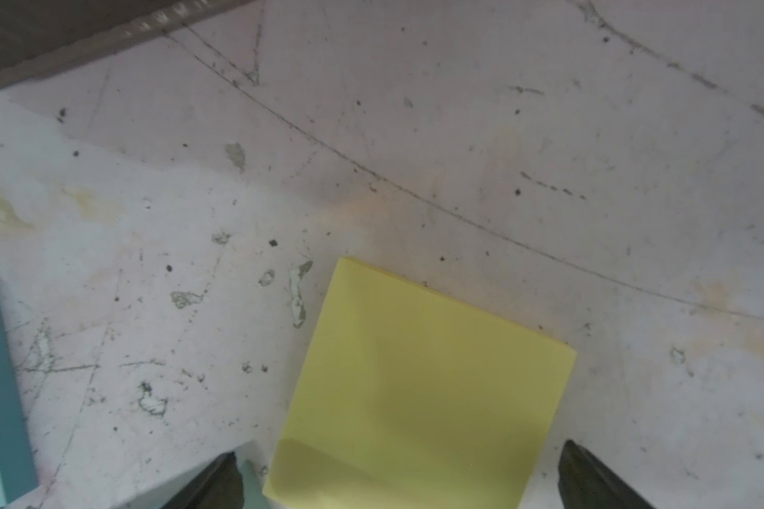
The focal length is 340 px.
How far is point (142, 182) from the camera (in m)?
0.118
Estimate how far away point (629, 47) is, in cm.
10.3
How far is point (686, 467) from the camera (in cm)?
10.8
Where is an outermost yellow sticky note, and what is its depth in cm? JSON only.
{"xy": [431, 386], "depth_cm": 10.4}
